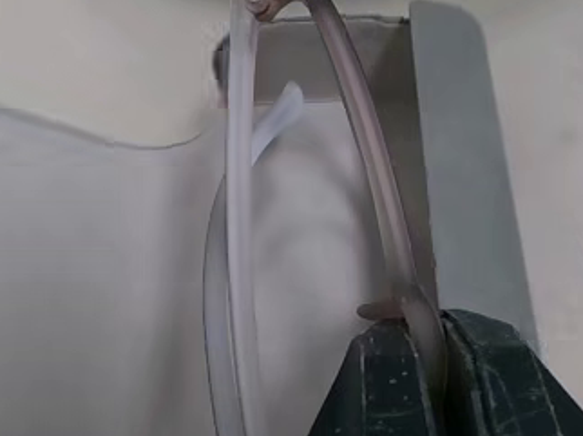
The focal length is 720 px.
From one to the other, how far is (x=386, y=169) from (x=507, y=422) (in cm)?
4.8

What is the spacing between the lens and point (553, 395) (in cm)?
6.9

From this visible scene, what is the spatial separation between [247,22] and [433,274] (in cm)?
5.4

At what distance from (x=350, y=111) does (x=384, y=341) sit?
0.041m

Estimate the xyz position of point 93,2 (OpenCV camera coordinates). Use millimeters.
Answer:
(-55, -60, 208)

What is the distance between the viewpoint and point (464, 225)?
4.43 inches

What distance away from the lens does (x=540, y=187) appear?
5.67 inches

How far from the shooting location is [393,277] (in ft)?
0.328

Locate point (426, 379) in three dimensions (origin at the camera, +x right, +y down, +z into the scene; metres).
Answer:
(0.016, 0.019, 0.081)

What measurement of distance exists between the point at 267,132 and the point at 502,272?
53 mm

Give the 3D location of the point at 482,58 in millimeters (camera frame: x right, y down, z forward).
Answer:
(35, -29, 131)

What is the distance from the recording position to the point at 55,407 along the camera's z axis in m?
0.121

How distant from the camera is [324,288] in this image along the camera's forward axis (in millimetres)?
131

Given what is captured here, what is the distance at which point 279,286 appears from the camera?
13.0 cm

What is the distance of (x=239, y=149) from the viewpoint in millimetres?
118

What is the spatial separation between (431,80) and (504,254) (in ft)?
0.116

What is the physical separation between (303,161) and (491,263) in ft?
0.144

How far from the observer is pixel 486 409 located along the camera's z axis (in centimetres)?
6.9
